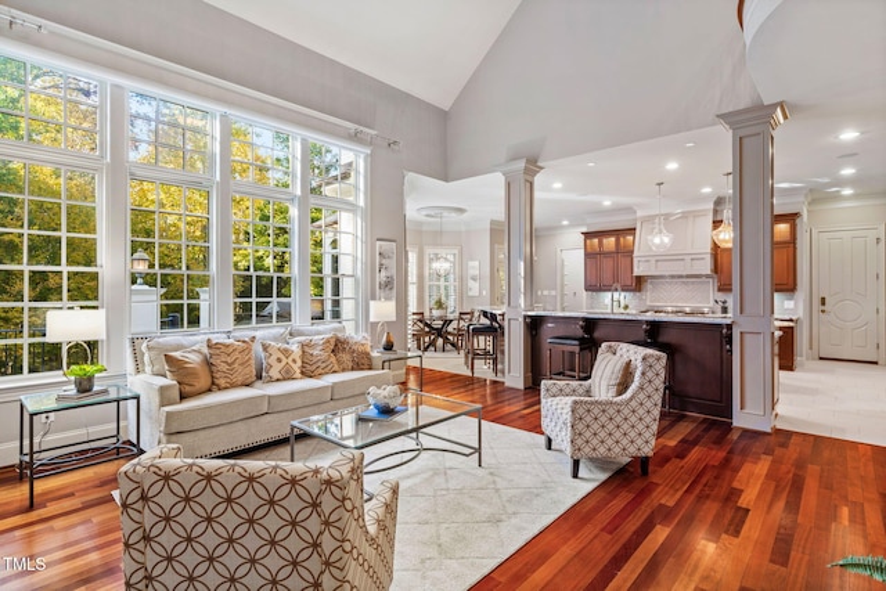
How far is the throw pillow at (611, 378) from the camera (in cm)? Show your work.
Edge pixels: (610, 353), (610, 398)
True size ~ 32.6 cm
Size in the image = 398 - 353 = 45 px
Focal length ~ 450 px
Depth = focal length * true size / size in the image = 450 * 32.6 / 45 = 326.0 cm
